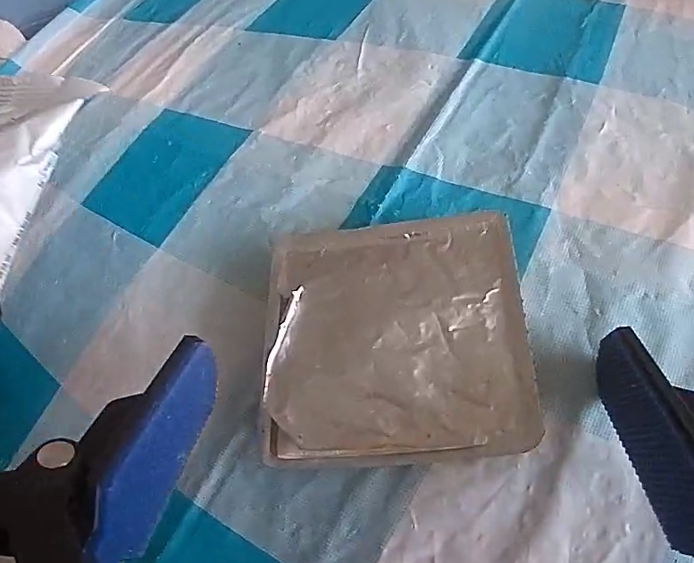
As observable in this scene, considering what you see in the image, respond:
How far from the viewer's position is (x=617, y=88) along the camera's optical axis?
160 mm

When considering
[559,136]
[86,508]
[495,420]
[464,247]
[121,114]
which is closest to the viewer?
[86,508]

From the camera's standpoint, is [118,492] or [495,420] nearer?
[118,492]

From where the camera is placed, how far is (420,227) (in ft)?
0.454

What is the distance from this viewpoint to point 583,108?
0.159 m

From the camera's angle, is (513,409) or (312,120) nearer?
(513,409)

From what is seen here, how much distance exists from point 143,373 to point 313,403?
61 mm

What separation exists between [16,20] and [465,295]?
0.690 metres

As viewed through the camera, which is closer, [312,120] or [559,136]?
[559,136]

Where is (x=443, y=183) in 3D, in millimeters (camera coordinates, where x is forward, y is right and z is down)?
(159, 29, -29)

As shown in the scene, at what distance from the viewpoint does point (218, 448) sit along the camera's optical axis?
13.5 centimetres

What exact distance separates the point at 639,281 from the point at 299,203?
4.05 inches

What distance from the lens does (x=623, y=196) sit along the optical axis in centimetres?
13.9

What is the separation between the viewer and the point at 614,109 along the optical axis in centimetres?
15.5

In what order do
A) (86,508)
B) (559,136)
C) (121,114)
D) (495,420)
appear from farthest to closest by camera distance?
(121,114) > (559,136) > (495,420) > (86,508)

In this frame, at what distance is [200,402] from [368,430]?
3.6cm

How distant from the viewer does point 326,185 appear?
0.562 ft

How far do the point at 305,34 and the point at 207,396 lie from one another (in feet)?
0.566

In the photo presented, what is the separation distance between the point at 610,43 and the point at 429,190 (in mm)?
95

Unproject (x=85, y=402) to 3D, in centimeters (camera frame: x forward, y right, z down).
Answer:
(15.3, -8.0, 4.0)

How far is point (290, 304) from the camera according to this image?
0.135 m

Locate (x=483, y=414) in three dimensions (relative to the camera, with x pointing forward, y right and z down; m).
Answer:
(0.112, 0.028, 0.029)

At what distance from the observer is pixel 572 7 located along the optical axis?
0.618ft
